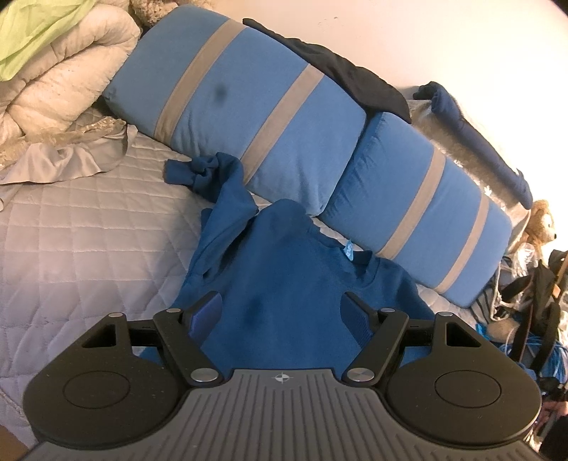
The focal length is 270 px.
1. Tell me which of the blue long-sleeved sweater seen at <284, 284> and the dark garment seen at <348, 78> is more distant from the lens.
The dark garment.
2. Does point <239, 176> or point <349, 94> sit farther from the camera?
Point <349, 94>.
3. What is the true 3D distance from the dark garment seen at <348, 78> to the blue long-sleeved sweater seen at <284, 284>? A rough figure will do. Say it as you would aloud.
Fifty centimetres.
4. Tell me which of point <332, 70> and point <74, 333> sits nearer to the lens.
Point <74, 333>.
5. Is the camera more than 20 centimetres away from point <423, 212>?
Yes.
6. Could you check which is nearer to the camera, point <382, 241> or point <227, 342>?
Point <227, 342>.
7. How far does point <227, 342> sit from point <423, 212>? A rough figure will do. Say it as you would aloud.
Fifty-four centimetres.
